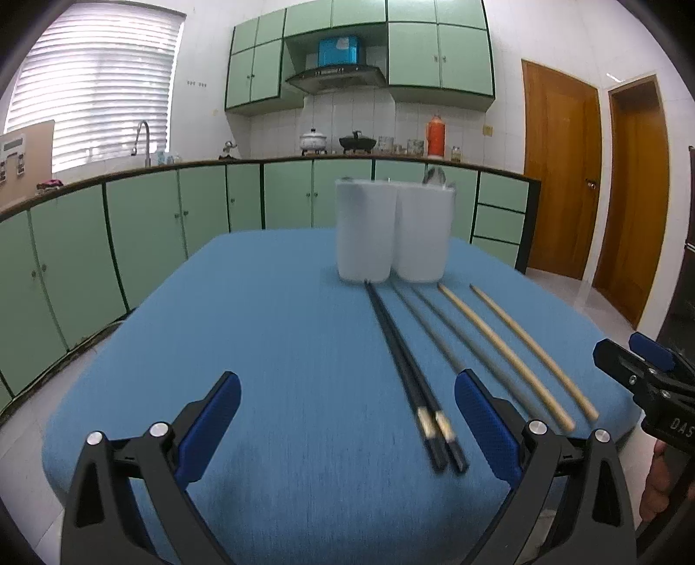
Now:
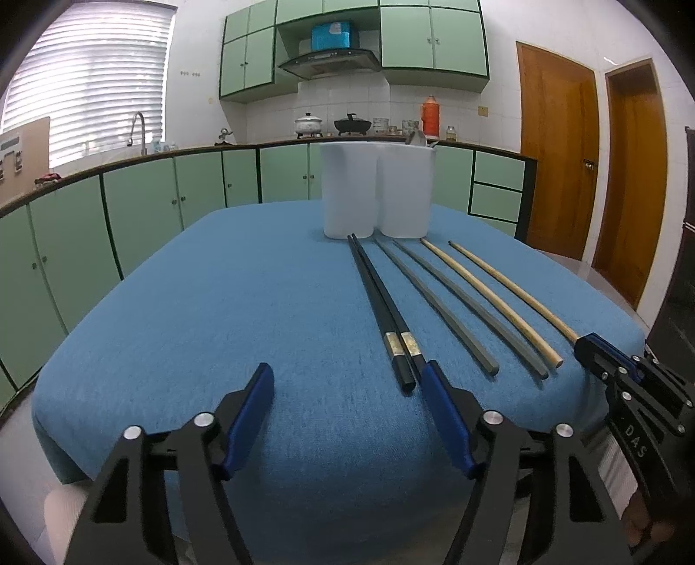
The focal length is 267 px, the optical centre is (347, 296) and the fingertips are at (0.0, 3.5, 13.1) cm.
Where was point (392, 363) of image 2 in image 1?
[425, 443]
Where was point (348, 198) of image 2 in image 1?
[364, 241]
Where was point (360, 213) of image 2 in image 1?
[377, 256]
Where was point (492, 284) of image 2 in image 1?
[510, 339]
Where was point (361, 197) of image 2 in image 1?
[378, 240]
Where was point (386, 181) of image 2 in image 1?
[405, 223]
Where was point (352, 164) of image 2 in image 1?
[370, 206]
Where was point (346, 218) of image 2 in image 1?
[362, 261]
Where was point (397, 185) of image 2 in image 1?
[415, 227]
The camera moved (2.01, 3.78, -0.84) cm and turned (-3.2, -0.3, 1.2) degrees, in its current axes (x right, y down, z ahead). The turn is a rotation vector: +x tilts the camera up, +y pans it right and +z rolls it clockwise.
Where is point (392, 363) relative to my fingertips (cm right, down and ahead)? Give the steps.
Match in image 1: (425, 443)
Lens distortion: too large to triangulate
Depth ≈ 14.1 cm
Right of the camera ≈ 2.4 cm
Down from the camera ≈ 3.7 cm
Offset = (right, down, depth) − fingertips = (2.4, 3.7, 14.1) − (0.0, 3.5, 13.1) = (2.4, 0.2, 1.0) cm
Would the fingertips close on that exact spot? maybe
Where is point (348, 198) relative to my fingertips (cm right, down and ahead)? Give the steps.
Match in image 1: (364, 241)
Lens distortion: too large to triangulate
Depth ≈ 30.9 cm
Right of the camera ≈ 0.1 cm
Down from the camera ≈ -11.9 cm
Offset = (right, down, depth) − fingertips = (0.1, -11.9, 30.9) − (0.0, 3.5, 13.1) = (0.1, -15.4, 17.8) cm
Would the fingertips close on that exact spot? no
